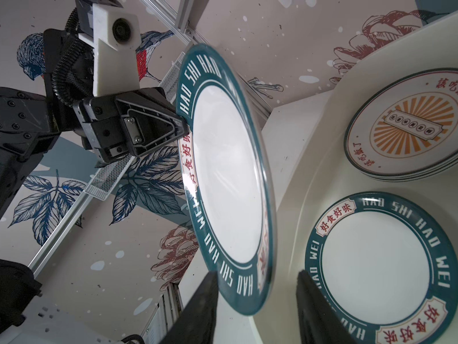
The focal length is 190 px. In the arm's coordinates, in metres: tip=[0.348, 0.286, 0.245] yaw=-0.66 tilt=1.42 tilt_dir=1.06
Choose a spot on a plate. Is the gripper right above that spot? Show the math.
Plate: at (226, 173)
Spot straight below the gripper: (261, 282)
Gap right in the image ≈ -0.021 m
Gap up in the image ≈ 0.082 m
Image right, in the arm's axes = (cos(yaw), sin(yaw)) = (cos(-0.66), sin(-0.66)) = (0.790, -0.613)
Image up, in the arm's axes = (-sin(yaw), cos(yaw)) = (0.613, 0.790)
Move = gap right × image right + gap up × image up = -0.021 × (0.790, -0.613) + 0.082 × (0.613, 0.790) = (0.034, 0.078) m
Goal = tip + move = (0.348, 0.286) + (0.034, 0.078) = (0.382, 0.364) m
Distance to move = √(0.034² + 0.078²) = 0.085 m
Lined up (within 0.02 m)? 0.085 ≥ 0.02, so no
